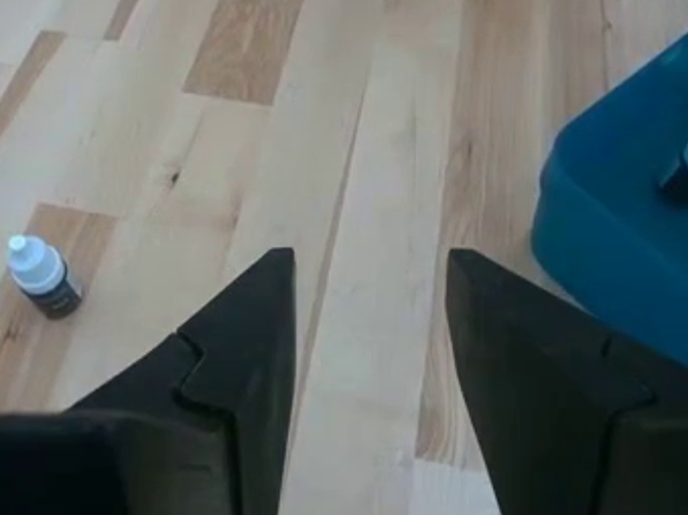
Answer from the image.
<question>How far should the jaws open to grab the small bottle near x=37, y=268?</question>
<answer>That'd be about 1.8 cm.</answer>
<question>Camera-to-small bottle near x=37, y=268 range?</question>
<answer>23.9 cm or so.</answer>
